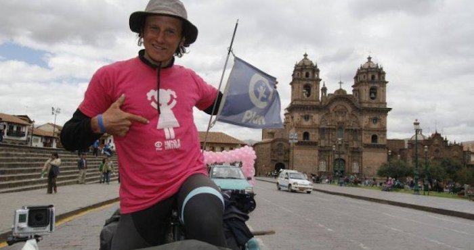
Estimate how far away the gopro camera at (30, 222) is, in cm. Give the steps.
Edges: (13, 220), (55, 220)
True span ≈ 23.6 cm
Apparent span = 55 - 13 = 42 px
Focal length ≈ 400 px
Depth = focal length * true span / apparent span = 400 * 23.6 / 42 = 224.8 cm
